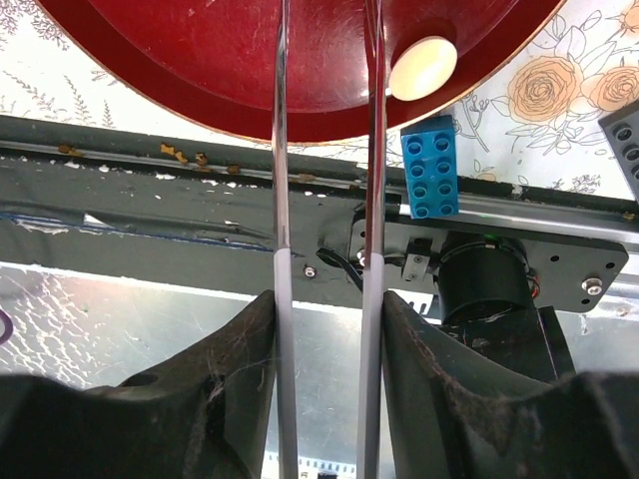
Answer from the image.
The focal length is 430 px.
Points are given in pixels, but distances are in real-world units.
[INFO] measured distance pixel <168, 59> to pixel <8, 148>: 0.17 meters
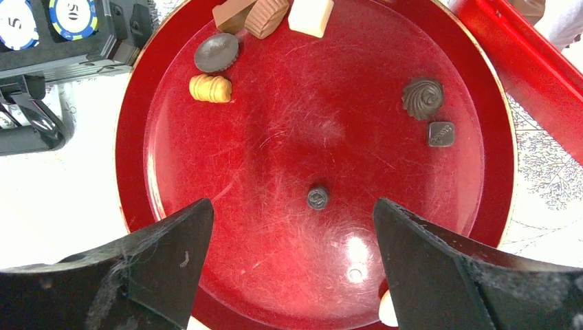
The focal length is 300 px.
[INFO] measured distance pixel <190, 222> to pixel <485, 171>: 0.20 meters
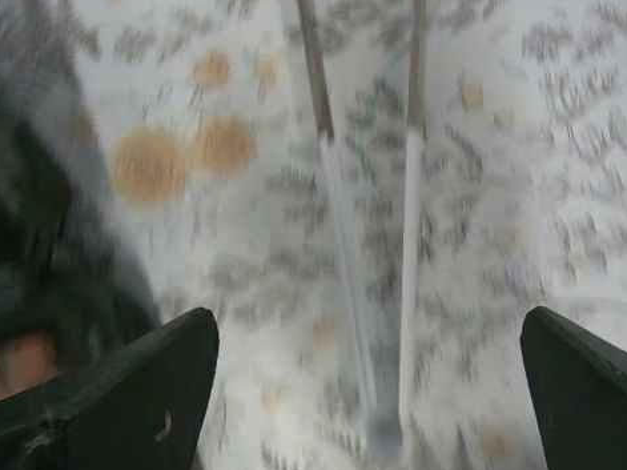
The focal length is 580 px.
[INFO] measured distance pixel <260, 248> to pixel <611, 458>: 0.21 meters
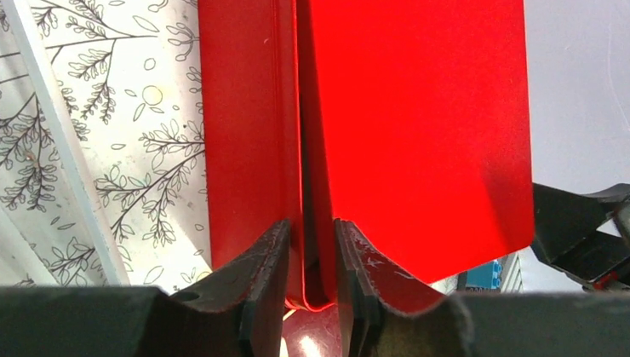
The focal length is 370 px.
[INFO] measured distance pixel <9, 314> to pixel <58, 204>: 0.13 meters
